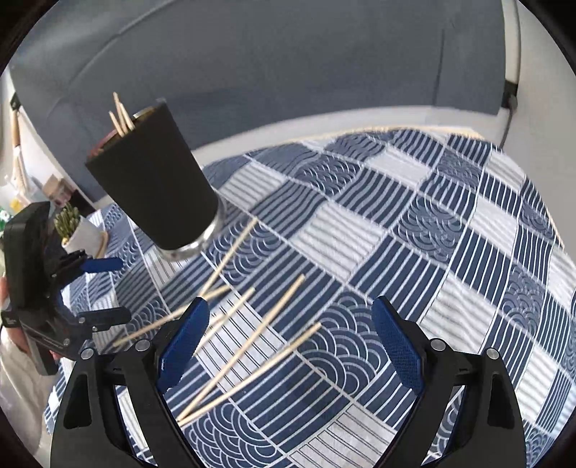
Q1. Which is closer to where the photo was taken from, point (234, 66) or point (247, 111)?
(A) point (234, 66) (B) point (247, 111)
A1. A

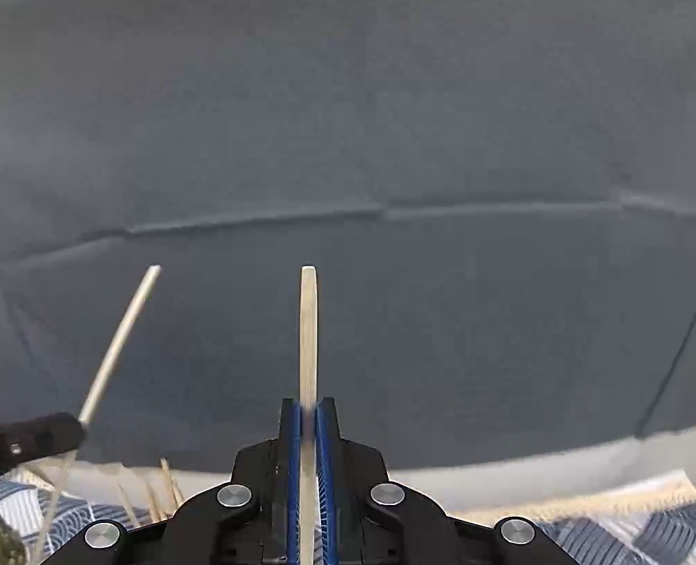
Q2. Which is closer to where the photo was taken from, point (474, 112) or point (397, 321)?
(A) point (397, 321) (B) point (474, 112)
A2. B

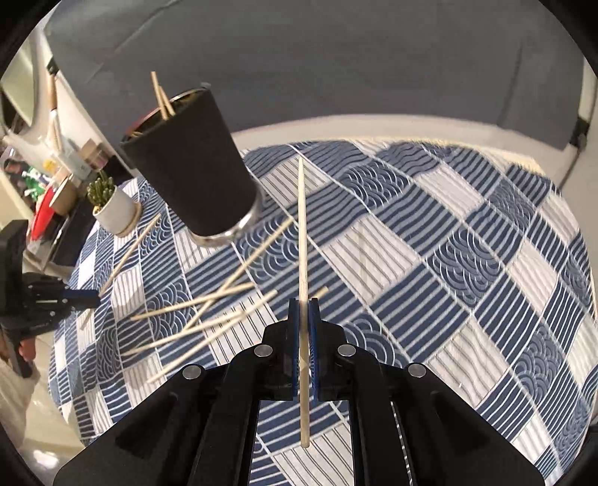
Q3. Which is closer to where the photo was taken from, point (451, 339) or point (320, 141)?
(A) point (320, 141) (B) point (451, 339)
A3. B

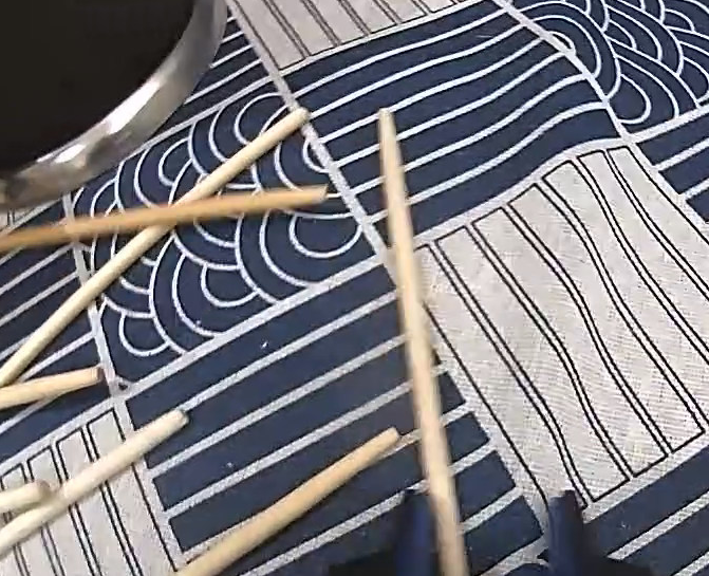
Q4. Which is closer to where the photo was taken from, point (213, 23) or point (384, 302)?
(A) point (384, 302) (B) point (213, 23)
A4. A

